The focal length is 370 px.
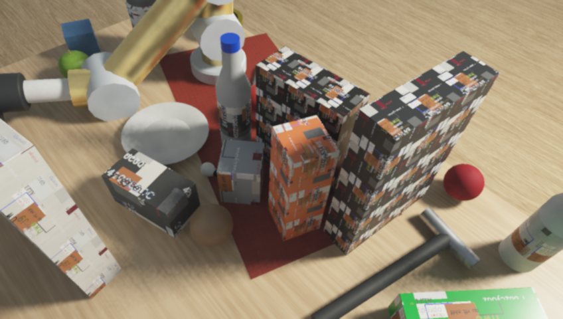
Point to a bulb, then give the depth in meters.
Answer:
(208, 169), 0.668 meters

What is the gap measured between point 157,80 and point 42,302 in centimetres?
49.6

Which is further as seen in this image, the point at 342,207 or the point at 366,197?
the point at 342,207

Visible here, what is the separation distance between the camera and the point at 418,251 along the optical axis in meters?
0.587

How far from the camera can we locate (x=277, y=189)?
55.3 cm

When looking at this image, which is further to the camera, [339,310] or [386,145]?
[339,310]

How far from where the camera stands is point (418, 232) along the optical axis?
637 mm

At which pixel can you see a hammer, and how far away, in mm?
[402,267], 569 mm

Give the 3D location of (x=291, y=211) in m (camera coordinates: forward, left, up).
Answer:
(0.543, -0.015, -0.075)

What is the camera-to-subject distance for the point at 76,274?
485 mm

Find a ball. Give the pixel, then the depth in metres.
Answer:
[463,182], 0.636 metres

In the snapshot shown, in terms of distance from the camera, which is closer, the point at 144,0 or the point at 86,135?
the point at 86,135

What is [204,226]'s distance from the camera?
21.82 inches

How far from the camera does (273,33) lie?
8.607 feet

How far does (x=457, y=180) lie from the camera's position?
25.29 inches

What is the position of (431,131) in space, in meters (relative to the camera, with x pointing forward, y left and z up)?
(0.440, -0.176, 0.033)

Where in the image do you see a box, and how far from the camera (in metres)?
(153, 191), 0.572 metres

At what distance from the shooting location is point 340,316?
1.730ft

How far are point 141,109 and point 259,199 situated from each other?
0.325 metres

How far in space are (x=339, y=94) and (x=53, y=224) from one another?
15.14 inches

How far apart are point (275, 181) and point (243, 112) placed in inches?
6.37
